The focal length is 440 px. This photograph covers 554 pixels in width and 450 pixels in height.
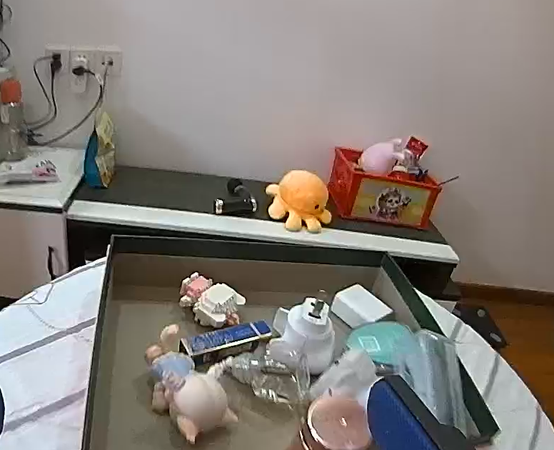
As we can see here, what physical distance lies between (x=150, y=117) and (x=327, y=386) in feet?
4.044

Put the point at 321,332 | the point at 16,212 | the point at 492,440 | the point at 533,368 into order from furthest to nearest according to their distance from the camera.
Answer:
the point at 533,368
the point at 16,212
the point at 321,332
the point at 492,440

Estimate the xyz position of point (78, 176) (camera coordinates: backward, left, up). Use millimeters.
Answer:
(-1194, 575, 151)

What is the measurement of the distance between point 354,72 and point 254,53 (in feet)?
1.100

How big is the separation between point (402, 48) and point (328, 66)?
0.273 m

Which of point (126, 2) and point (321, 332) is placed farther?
point (126, 2)

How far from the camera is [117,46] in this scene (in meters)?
1.232

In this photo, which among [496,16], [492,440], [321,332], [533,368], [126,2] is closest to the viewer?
[492,440]

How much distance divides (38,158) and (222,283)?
109.4 centimetres

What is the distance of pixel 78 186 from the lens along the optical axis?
1.207m

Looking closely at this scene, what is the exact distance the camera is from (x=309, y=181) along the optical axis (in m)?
1.244

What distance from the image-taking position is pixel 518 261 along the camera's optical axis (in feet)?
6.173

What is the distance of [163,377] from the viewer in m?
0.282

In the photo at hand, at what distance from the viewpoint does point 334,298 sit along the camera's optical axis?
454 millimetres

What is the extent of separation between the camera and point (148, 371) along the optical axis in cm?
31.7

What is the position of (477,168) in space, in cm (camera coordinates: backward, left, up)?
(-162.2, -80.9, 22.7)

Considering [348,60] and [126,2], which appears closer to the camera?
[126,2]

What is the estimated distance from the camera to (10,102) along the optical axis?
1120 mm

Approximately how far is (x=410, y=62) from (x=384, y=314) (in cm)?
122.6

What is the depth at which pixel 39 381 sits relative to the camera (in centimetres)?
27.8

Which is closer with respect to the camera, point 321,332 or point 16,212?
point 321,332

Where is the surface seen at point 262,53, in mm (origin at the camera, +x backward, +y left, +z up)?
(-1317, 28, 540)

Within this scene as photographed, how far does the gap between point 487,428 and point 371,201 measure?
3.691 ft
